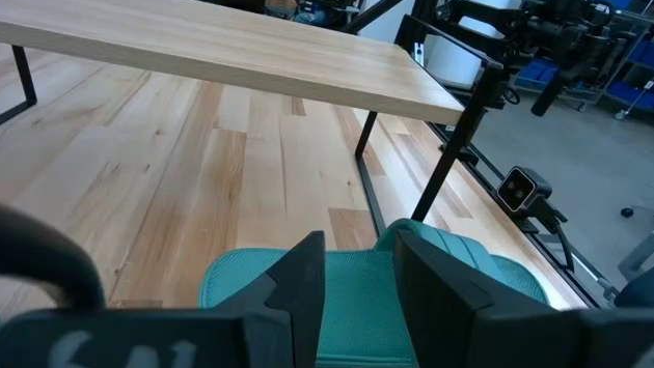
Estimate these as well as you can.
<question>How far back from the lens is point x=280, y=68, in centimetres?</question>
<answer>approximately 22.3 cm</answer>
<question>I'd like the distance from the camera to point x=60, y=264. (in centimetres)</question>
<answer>approximately 5.1 cm</answer>
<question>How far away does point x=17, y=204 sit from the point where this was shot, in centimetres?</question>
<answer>approximately 27.4 cm</answer>
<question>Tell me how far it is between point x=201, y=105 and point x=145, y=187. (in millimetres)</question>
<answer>approximately 204 mm</answer>
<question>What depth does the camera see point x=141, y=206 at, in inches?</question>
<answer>approximately 11.9 in</answer>
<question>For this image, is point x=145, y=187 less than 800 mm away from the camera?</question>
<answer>yes</answer>
